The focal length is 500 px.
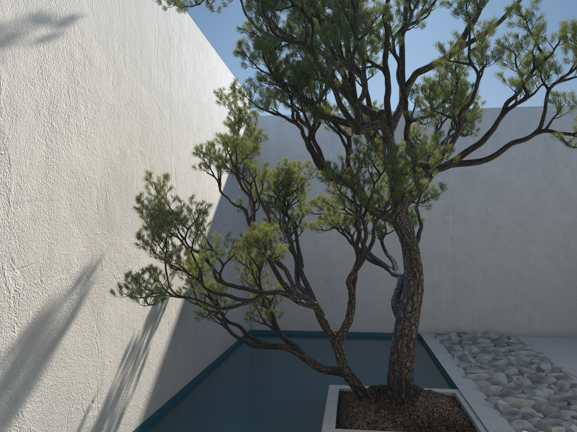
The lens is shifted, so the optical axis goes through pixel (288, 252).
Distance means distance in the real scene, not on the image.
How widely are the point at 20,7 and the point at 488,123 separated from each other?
17.6ft

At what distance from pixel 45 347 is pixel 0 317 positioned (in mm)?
324

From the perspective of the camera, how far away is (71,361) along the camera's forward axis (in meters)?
2.38

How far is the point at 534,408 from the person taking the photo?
3.43 m

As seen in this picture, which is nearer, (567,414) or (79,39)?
(79,39)

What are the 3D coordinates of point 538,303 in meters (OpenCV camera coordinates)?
(3.00, 0.62, 5.99)

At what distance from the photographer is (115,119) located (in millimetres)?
2811

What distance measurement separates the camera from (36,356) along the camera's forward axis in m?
2.11

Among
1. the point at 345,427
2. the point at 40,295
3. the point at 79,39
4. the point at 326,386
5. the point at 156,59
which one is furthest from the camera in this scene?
the point at 326,386

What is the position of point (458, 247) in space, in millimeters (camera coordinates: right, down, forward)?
(2078, -60, 6096)

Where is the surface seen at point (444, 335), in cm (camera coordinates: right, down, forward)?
(184, 98, 586)

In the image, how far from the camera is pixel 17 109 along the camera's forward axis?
199cm

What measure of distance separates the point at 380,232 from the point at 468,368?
5.08ft

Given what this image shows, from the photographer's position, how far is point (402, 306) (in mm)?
3283

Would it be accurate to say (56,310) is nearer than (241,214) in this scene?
Yes

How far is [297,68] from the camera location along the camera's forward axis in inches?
101

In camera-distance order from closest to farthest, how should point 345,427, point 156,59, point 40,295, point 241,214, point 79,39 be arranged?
point 40,295
point 79,39
point 345,427
point 156,59
point 241,214

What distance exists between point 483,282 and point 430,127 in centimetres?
200

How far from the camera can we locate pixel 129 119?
298 centimetres

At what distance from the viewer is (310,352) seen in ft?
17.6

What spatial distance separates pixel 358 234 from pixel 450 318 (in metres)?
3.65

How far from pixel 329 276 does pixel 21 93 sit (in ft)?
15.4

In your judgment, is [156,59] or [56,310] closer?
[56,310]
